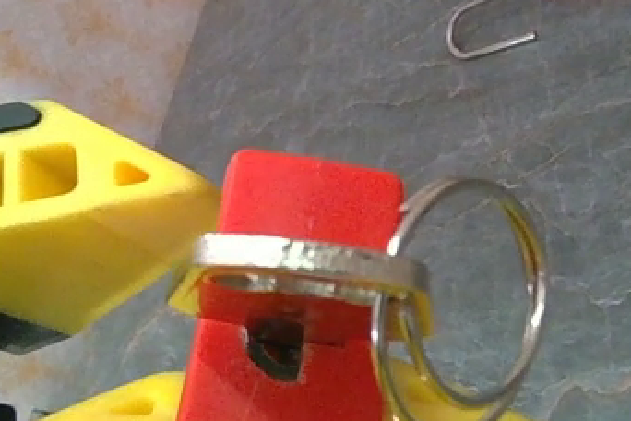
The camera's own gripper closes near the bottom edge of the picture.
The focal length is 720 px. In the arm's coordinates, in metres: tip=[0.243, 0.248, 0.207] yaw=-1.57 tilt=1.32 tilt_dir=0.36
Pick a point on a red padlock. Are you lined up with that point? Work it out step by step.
Red padlock: pixel (303, 346)
Going straight down, the gripper lands: below the picture
Gap right in the picture ≈ 0.021 m
Gap up in the picture ≈ -0.002 m
Picture right, in the arm's axes = (cos(yaw), sin(yaw)) = (cos(-1.57), sin(-1.57)) = (0.001, -1.000)
Picture up, in the arm's axes = (-sin(yaw), cos(yaw)) = (1.000, 0.001)
Move = gap right · picture right + gap up · picture up = 0.021 · (0.001, -1.000) + (-0.002) · (1.000, 0.001) = (-0.002, -0.021) m
Target = tip + move = (0.243, 0.248) + (-0.002, -0.021) = (0.241, 0.227) m
Length of the move = √((-0.002)² + (-0.021)²) = 0.021 m
Lined up (within 0.02 m)? 0.021 ≥ 0.02, so no
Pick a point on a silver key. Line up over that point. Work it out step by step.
Silver key: pixel (312, 263)
Going straight down, the gripper lands: below the picture
Gap right in the picture ≈ 0.034 m
Gap up in the picture ≈ -0.001 m
Picture right, in the arm's axes = (cos(yaw), sin(yaw)) = (cos(-1.57), sin(-1.57)) = (0.001, -1.000)
Picture up, in the arm's axes = (-sin(yaw), cos(yaw)) = (1.000, 0.001)
Move = gap right · picture right + gap up · picture up = 0.034 · (0.001, -1.000) + (-0.001) · (1.000, 0.001) = (-0.001, -0.034) m
Target = tip + move = (0.243, 0.248) + (-0.001, -0.034) = (0.242, 0.214) m
Length of the move = √((-0.001)² + (-0.034)²) = 0.034 m
Lined up before moving (within 0.02 m)? 0.034 ≥ 0.02, so no
